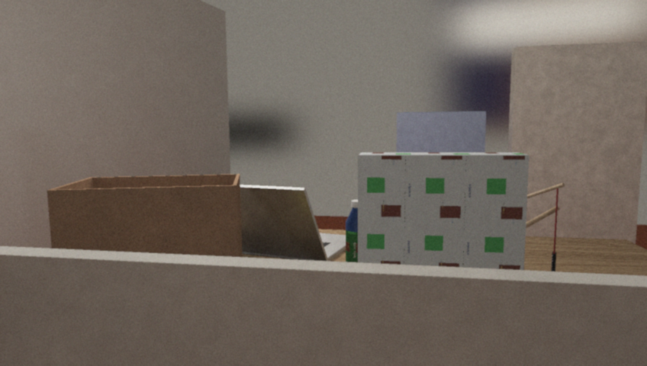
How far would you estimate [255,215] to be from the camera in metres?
1.051

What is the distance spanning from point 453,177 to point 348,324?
33.4 cm

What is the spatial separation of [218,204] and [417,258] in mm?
365

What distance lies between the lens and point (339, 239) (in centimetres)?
126.7

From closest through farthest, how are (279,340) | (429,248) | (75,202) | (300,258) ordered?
(279,340) → (429,248) → (75,202) → (300,258)

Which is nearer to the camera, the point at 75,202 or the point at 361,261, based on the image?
the point at 361,261

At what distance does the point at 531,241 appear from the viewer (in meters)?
1.274

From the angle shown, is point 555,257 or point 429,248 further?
point 555,257

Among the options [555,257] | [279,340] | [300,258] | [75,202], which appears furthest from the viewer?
[300,258]

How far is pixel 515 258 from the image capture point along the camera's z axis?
56.4cm

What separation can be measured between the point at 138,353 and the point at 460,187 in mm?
403

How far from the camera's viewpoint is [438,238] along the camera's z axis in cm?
57.5

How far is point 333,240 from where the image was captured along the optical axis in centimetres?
125.1

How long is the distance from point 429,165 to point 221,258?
0.336 meters

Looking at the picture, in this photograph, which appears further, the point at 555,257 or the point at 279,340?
the point at 555,257

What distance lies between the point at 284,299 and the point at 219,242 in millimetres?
535

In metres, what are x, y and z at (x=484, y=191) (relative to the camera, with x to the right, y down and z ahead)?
(0.196, 0.011, 0.560)

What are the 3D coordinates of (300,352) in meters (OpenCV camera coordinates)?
(-0.014, 0.105, 0.284)

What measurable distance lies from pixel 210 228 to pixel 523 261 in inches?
19.34

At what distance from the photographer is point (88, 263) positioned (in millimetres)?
305

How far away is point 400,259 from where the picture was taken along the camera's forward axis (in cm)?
58.5

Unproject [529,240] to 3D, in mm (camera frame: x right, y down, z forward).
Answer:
(575, 160, 1283)

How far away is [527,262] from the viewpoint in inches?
42.32
